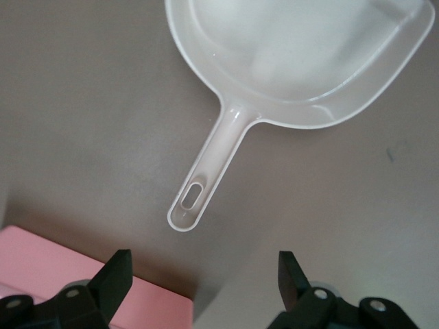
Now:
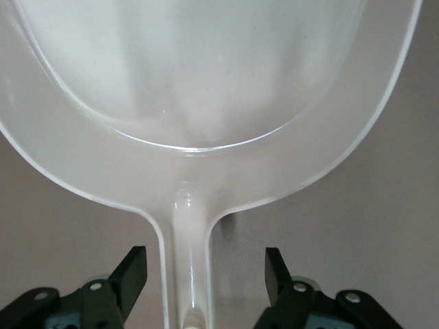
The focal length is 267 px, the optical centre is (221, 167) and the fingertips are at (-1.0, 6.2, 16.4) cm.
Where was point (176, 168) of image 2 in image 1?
[233, 88]
